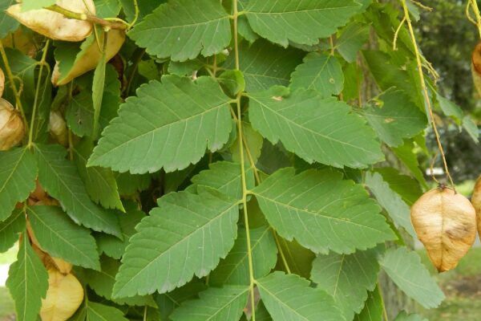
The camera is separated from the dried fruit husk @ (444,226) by 52.0cm.
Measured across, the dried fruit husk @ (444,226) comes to 3.3cm.
